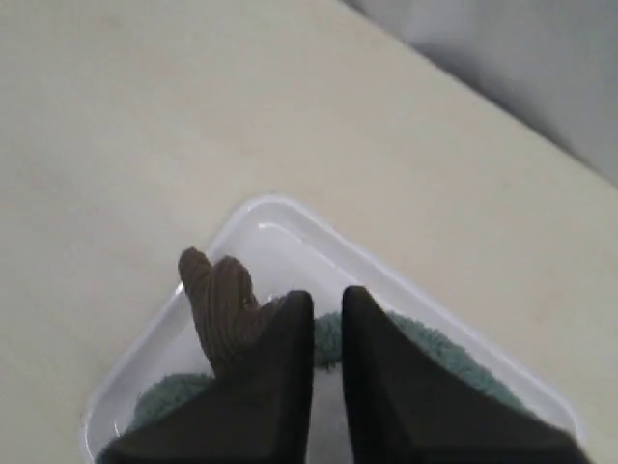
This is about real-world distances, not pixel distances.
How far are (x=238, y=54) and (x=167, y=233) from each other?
5.66 inches

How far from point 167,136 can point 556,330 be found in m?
0.295

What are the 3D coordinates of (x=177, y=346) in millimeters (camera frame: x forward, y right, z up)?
(301, -82, -84)

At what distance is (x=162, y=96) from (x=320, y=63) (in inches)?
4.66

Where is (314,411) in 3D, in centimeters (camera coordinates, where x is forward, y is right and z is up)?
(29.1, 0.4, -12.0)

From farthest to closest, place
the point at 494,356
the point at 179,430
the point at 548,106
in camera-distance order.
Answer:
the point at 548,106 > the point at 494,356 > the point at 179,430

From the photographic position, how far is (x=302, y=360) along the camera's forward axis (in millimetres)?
102

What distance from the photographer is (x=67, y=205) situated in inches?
12.63

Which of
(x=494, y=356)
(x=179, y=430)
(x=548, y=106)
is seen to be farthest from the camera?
(x=548, y=106)

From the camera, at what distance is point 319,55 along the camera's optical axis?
0.361 meters

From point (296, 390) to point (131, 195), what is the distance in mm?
268

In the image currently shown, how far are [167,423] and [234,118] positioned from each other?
0.300 metres

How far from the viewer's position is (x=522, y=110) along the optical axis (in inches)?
14.05

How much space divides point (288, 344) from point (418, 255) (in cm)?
25.1

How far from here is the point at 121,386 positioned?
0.291 m

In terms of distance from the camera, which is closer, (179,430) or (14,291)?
(179,430)

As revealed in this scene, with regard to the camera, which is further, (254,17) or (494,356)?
(254,17)

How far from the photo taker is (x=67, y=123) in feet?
1.102

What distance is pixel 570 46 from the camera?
0.291 metres

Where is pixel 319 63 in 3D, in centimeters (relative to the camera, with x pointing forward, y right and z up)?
(35.9, 0.8, 11.3)

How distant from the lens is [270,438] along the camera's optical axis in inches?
2.19

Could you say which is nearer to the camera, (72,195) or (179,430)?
(179,430)

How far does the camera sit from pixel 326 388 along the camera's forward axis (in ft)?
0.972
